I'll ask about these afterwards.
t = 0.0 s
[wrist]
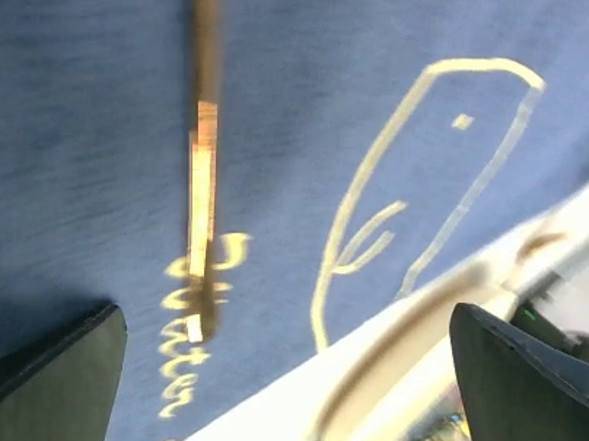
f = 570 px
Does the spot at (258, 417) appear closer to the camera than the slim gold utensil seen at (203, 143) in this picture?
no
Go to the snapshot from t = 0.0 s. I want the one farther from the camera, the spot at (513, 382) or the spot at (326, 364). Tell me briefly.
The more distant is the spot at (326, 364).
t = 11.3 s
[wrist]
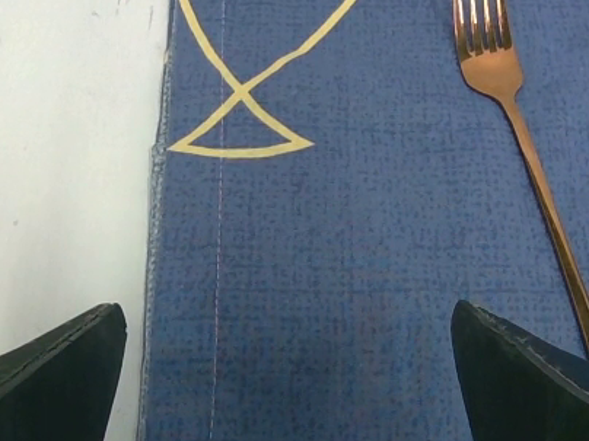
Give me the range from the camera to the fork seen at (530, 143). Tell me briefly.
It's roughly 212 millimeters from the lens.
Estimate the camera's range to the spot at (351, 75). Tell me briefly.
Maybe 223 millimeters.
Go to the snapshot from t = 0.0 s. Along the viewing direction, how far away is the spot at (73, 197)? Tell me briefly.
About 110 millimeters from the camera.
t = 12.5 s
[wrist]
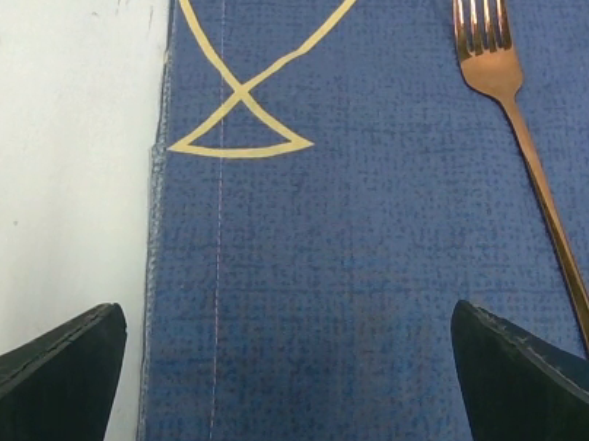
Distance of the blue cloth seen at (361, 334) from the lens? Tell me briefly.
Depth: 179 millimeters.
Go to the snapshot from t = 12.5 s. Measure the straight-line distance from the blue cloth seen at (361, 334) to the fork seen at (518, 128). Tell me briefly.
approx 99 millimeters
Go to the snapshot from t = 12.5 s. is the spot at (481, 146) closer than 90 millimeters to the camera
no
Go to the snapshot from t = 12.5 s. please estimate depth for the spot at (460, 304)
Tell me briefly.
The depth is 144 millimeters.
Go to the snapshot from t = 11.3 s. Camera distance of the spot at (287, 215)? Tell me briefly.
The depth is 196 millimeters.
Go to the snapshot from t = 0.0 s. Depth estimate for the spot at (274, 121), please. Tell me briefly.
Its depth is about 138 millimeters.
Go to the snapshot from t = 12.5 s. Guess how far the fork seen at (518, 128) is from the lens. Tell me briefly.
The depth is 214 millimeters.
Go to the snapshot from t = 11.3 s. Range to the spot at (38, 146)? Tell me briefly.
About 207 millimeters from the camera.
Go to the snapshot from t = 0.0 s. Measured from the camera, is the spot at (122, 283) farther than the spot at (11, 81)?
yes
